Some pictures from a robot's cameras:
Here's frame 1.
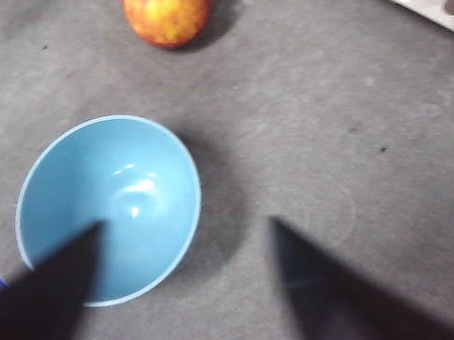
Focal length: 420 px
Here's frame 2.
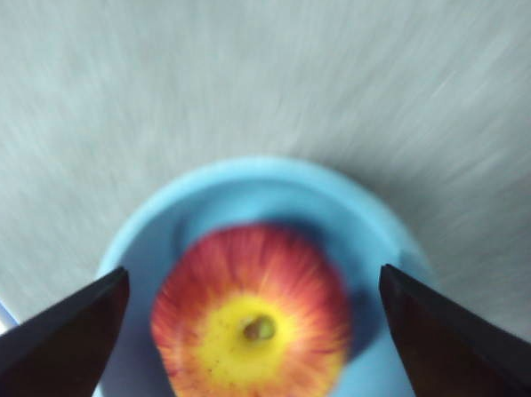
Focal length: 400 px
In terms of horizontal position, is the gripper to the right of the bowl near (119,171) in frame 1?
Yes
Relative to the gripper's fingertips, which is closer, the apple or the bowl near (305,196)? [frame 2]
apple
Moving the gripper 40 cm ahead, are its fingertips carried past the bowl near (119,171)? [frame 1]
Yes
